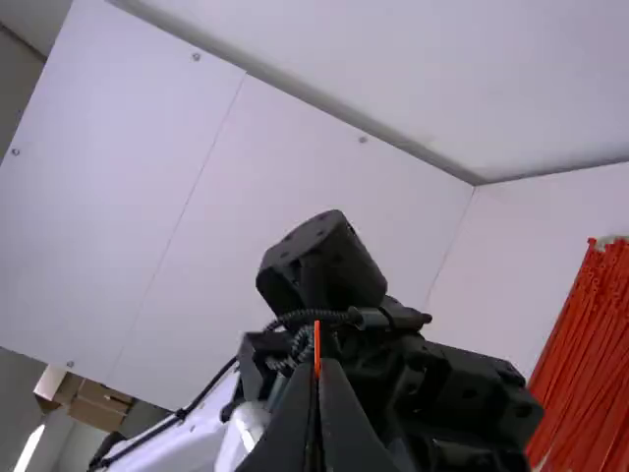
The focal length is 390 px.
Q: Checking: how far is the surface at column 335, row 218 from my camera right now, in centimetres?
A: 24.1 centimeters
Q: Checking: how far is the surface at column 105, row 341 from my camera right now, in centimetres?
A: 84.0 centimeters
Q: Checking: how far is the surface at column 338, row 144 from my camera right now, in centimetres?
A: 89.1 centimeters
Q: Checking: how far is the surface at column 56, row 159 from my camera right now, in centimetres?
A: 81.6 centimeters
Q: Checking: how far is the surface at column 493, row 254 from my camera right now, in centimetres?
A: 75.0 centimeters
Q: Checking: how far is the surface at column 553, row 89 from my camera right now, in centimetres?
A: 50.8 centimeters
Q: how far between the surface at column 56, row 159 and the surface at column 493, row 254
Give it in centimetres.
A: 92.6 centimeters
